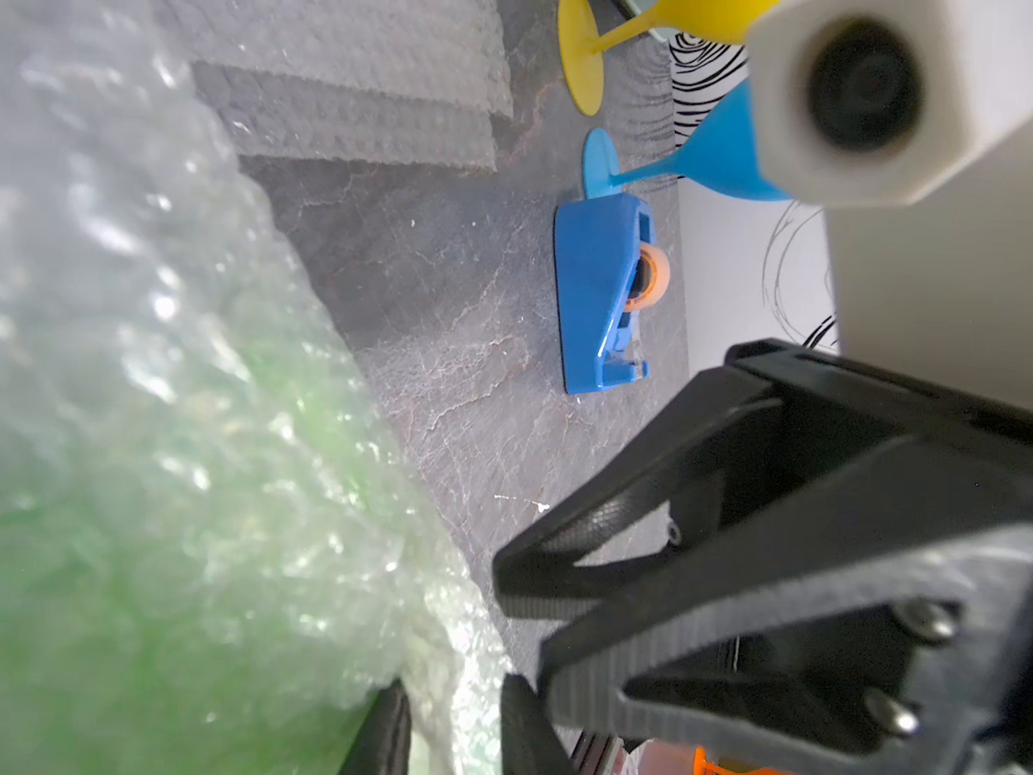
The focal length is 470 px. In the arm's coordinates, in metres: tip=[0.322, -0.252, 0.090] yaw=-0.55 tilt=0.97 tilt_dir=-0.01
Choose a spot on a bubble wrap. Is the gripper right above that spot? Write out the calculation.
Bubble wrap: at (287, 117)
Spot straight below the gripper: (247, 589)
Gap right in the image ≈ 0.012 m
Gap up in the image ≈ 0.139 m
Image right, in the arm's axes = (cos(yaw), sin(yaw)) = (cos(-0.55), sin(-0.55)) = (0.853, -0.523)
Image up, in the arm's axes = (-sin(yaw), cos(yaw)) = (0.523, 0.853)
Move = gap right × image right + gap up × image up = 0.012 × (0.853, -0.523) + 0.139 × (0.523, 0.853) = (0.083, 0.112) m
Target = tip + move = (0.322, -0.252) + (0.083, 0.112) = (0.405, -0.140) m
Distance to move = √(0.083² + 0.112²) = 0.139 m
Lined up (within 0.02 m)? 0.139 ≥ 0.02, so no
